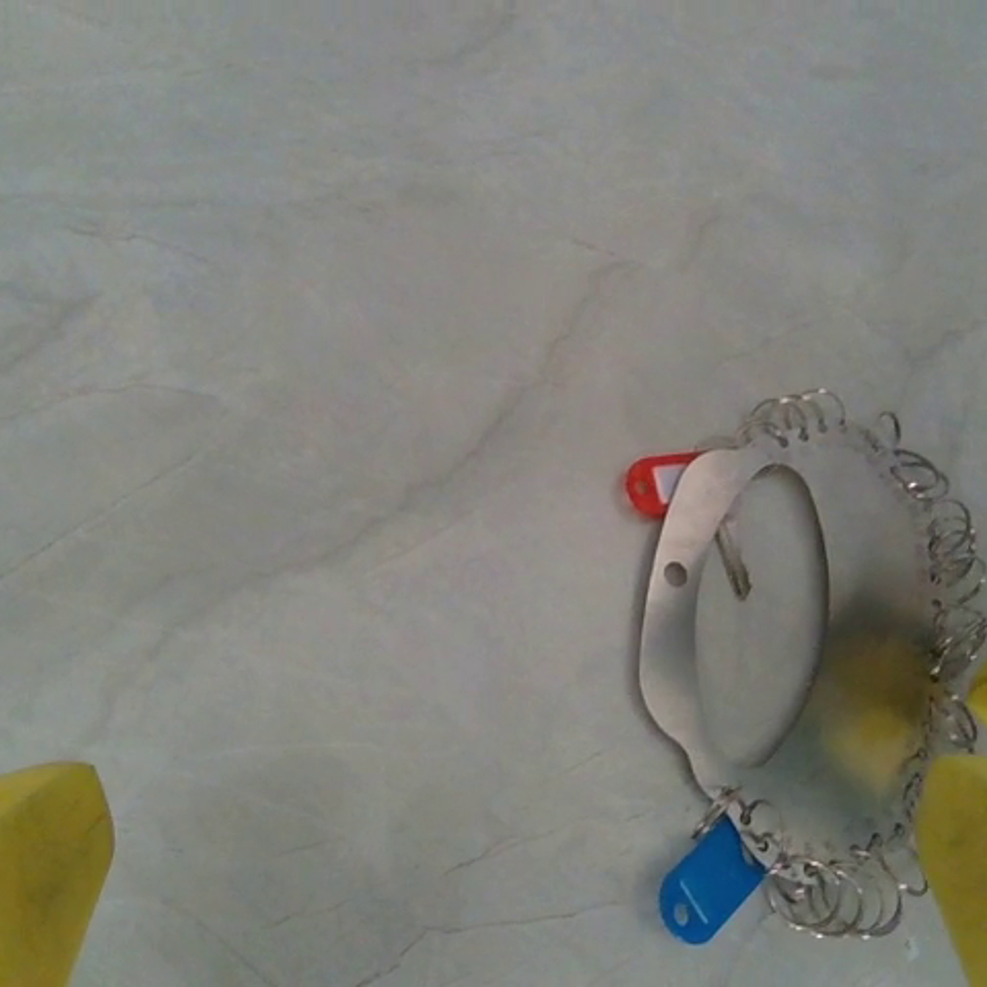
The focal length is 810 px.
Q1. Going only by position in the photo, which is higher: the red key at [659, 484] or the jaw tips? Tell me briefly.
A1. In the photo, the red key at [659, 484] appears higher than the jaw tips.

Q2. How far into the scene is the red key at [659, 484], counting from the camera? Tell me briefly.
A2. About 11.9 inches from the camera.

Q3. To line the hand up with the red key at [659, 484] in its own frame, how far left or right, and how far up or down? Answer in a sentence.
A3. Move 2.3 inches to the right and 2.2 inches down.

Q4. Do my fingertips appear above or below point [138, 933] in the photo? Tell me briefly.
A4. In the photo, the fingertips are above point [138, 933].

